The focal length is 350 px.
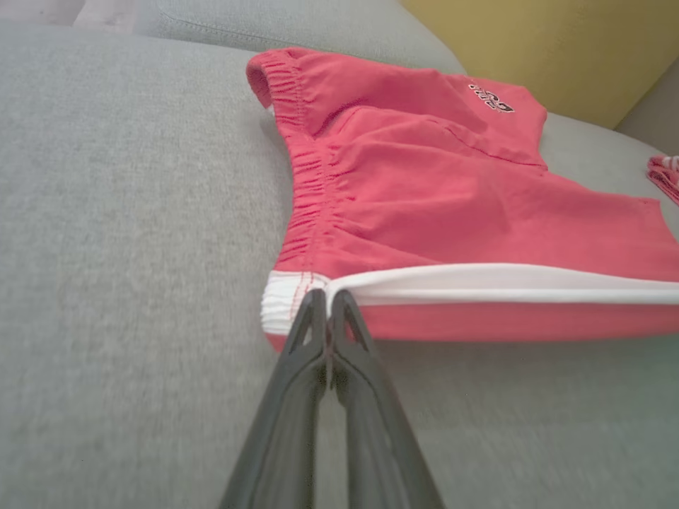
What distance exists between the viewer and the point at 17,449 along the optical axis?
0.086 metres

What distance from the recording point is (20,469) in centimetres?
8.4

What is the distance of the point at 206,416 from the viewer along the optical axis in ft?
0.348

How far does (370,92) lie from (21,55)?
22.7cm

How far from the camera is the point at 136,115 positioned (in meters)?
0.191

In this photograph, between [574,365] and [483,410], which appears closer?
[483,410]

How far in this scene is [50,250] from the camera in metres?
0.124

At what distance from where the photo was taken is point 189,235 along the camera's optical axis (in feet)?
0.479

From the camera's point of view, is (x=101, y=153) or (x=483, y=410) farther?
(x=101, y=153)

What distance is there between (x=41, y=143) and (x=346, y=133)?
14.9 cm

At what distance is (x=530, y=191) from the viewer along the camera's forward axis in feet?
0.697

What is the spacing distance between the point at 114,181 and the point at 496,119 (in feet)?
0.938

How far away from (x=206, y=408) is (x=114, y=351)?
36 millimetres

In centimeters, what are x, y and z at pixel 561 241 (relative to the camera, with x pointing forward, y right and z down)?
(19.8, 12.6, -0.7)

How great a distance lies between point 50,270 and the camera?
0.390 ft

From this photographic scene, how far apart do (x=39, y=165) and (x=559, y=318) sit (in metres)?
0.233

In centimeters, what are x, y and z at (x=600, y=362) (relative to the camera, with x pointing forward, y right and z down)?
(17.3, 13.2, 5.5)

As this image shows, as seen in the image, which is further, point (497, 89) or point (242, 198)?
point (497, 89)

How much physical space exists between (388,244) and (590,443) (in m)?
0.123

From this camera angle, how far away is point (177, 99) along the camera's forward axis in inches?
8.41

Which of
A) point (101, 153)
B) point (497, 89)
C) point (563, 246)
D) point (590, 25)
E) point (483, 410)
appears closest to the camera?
point (483, 410)

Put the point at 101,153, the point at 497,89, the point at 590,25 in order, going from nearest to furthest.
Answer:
the point at 101,153 < the point at 497,89 < the point at 590,25

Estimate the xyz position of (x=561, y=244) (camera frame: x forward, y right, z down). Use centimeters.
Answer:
(19.5, 12.4, -0.5)
